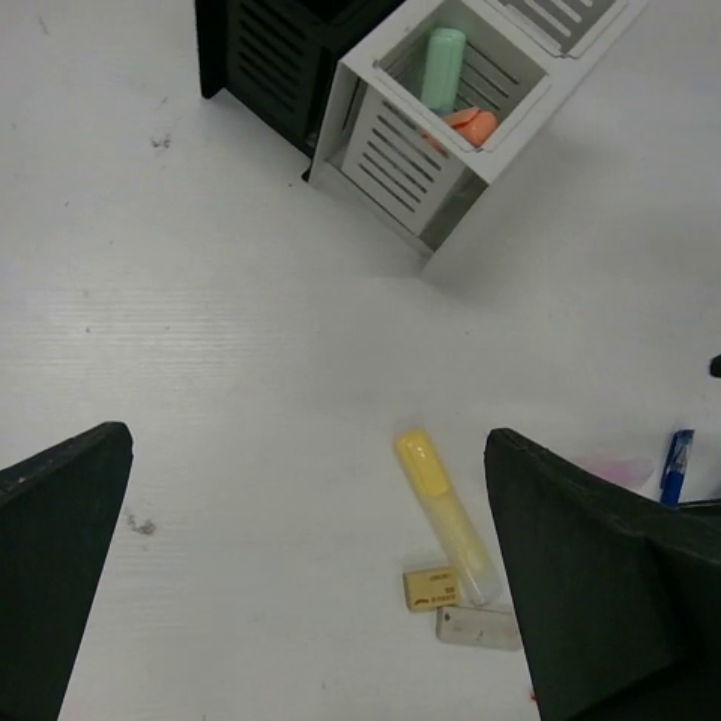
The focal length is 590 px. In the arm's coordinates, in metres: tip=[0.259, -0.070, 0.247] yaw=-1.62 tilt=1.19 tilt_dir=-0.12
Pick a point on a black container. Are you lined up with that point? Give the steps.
Black container: pixel (274, 51)
Going straight down, the gripper lands at: (250, 504)
Offset right in the picture: about -0.003 m
Offset up in the picture: about 0.264 m
Picture right, in the arm's axes = (cos(yaw), sin(yaw)) = (cos(-1.62), sin(-1.62)) = (-0.049, -0.999)
Picture up, in the arm's axes = (-sin(yaw), cos(yaw)) = (0.999, -0.049)
Move = offset right * picture right + offset up * picture up = -0.003 * (-0.049, -0.999) + 0.264 * (0.999, -0.049) = (0.264, -0.010) m
Goal = tip + move = (0.259, -0.070) + (0.264, -0.010) = (0.523, -0.080) m
Length of the move = sqrt(0.264^2 + (-0.010)^2) = 0.264 m
Lined up (within 0.02 m)? 0.264 >= 0.02, so no
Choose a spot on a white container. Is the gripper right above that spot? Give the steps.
White container: pixel (394, 150)
Going straight down, the gripper lands at: (250, 504)
Offset right in the picture: about 0.073 m
Offset up in the picture: about 0.207 m
Picture right, in the arm's axes = (cos(yaw), sin(yaw)) = (cos(-1.62), sin(-1.62)) = (-0.049, -0.999)
Picture up, in the arm's axes = (-sin(yaw), cos(yaw)) = (0.999, -0.049)
Move = offset right * picture right + offset up * picture up = 0.073 * (-0.049, -0.999) + 0.207 * (0.999, -0.049) = (0.203, -0.083) m
Goal = tip + move = (0.259, -0.070) + (0.203, -0.083) = (0.462, -0.153) m
Length of the move = sqrt(0.203^2 + (-0.083)^2) = 0.219 m
Lined up (within 0.02 m)? 0.219 >= 0.02, so no
